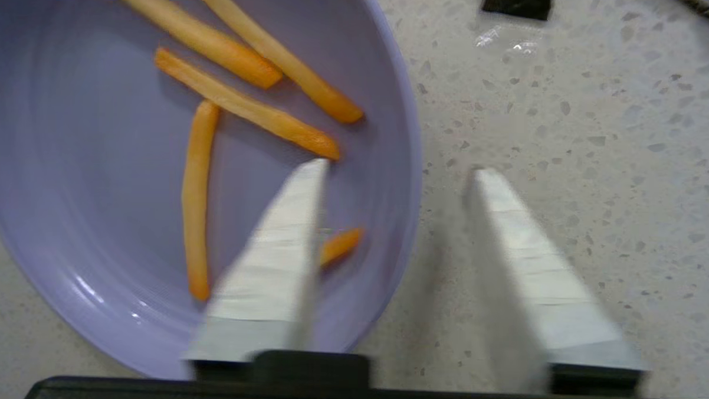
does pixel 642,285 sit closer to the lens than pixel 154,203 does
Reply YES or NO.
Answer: YES.
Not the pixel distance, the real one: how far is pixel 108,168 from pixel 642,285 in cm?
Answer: 24.2
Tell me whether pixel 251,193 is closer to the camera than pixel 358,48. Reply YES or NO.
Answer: NO.
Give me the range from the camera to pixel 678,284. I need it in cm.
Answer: 13.6
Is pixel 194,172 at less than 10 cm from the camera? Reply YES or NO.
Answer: NO.
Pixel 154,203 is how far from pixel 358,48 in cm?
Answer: 12.3
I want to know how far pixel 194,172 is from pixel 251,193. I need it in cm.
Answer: 2.8
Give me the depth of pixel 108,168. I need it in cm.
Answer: 18.8
